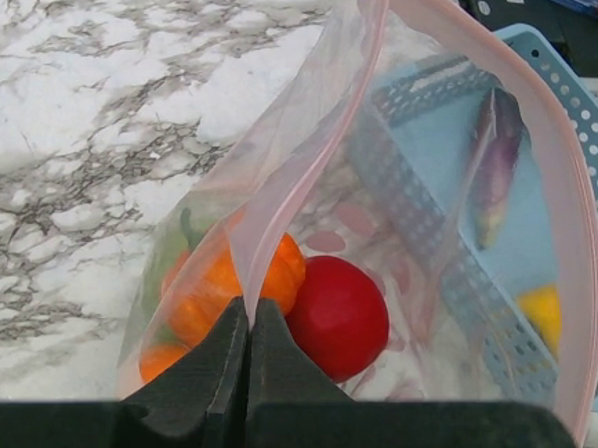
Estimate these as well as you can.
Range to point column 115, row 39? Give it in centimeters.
Point column 115, row 39 sits about 50.4 centimeters away.

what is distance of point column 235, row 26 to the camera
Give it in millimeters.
Close to 544 millimeters.

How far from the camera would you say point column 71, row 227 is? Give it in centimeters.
It's 42.0 centimeters away.

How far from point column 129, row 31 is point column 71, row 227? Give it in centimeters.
That's roughly 20.8 centimeters.

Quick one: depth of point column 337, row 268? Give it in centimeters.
33.0 centimeters from the camera.

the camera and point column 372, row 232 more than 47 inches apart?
nope

